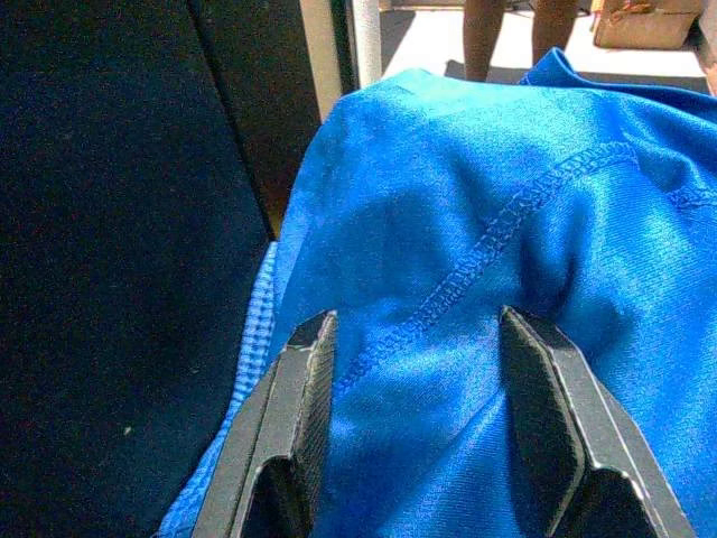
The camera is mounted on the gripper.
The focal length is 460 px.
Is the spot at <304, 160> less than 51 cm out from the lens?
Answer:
Yes
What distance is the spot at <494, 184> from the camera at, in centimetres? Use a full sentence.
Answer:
The z-distance from the camera to the spot at <494, 184> is 10.4 cm.
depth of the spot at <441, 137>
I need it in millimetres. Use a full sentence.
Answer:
The estimated depth of the spot at <441, 137> from the camera is 116 mm.
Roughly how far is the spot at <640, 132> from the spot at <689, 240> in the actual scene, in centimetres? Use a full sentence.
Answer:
The distance from the spot at <640, 132> to the spot at <689, 240> is 4.3 cm.
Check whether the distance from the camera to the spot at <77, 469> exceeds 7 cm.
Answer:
Yes
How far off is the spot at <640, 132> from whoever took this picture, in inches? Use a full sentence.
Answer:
The z-distance from the camera to the spot at <640, 132> is 4.9 in.
